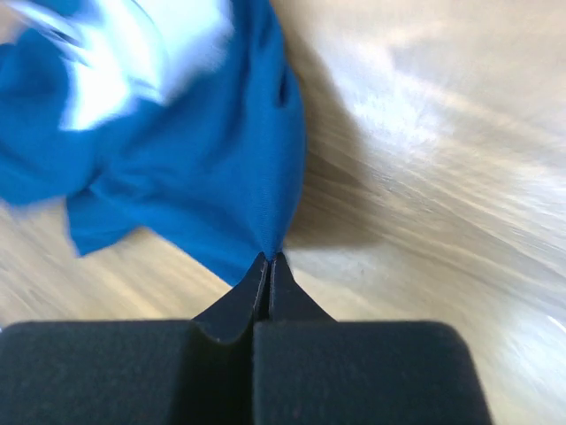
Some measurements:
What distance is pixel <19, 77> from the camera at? Approx. 0.264 metres
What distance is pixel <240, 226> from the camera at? Approx. 0.224 metres
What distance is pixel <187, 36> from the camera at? Approx. 0.186 metres
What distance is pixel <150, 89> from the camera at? Approx. 0.201 metres
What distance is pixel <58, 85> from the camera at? Approx. 0.258 metres
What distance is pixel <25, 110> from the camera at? Approx. 0.261 metres
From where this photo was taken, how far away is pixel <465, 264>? Approx. 0.176 metres
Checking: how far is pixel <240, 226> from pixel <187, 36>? Approx. 0.113 metres
